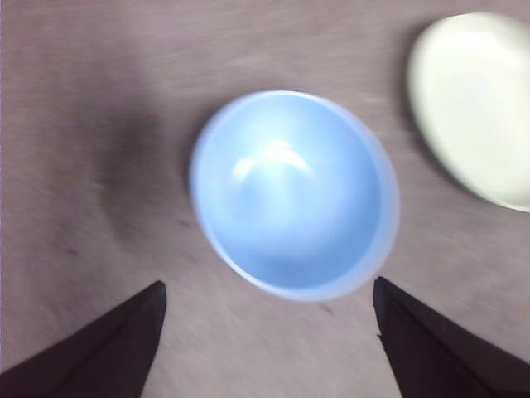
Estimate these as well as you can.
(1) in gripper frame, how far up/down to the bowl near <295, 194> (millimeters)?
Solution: 27 millimeters down
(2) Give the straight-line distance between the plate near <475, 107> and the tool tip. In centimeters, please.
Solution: roughly 33.8 centimeters
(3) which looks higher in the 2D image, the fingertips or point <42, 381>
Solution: the fingertips
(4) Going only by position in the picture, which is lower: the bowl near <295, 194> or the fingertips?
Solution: the fingertips
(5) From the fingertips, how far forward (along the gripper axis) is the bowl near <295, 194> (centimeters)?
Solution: roughly 16.8 centimeters
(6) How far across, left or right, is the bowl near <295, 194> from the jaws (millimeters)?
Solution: 18 millimeters right
